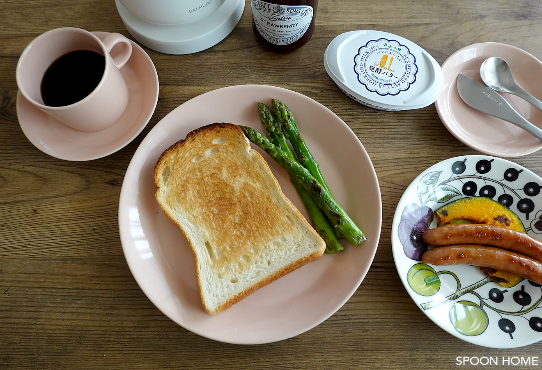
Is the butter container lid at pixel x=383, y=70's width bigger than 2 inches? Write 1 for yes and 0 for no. 1
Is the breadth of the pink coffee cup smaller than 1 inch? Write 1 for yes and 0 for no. 0
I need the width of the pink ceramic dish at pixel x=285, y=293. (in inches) Roughly 9.3 inches.
